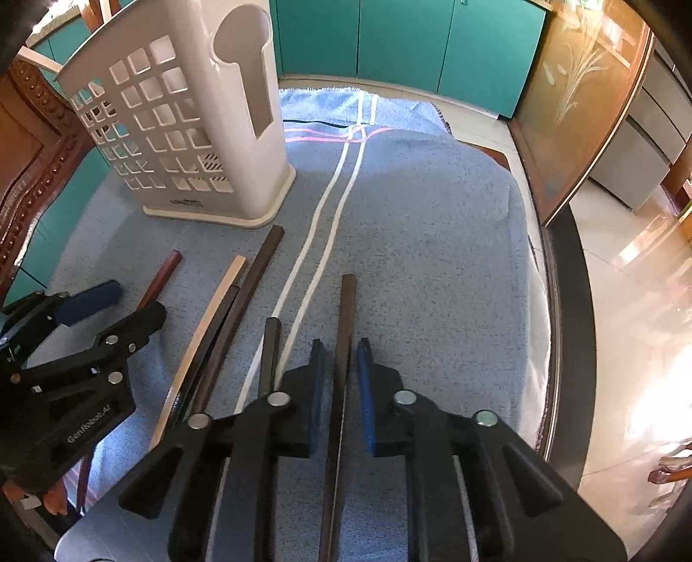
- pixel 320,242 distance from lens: 16 cm
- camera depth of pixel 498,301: 14 cm
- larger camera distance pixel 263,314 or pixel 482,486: Pixel 263,314
